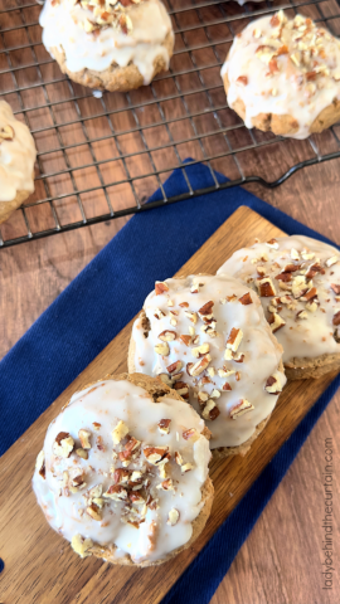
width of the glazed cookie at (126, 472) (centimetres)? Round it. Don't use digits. seven centimetres
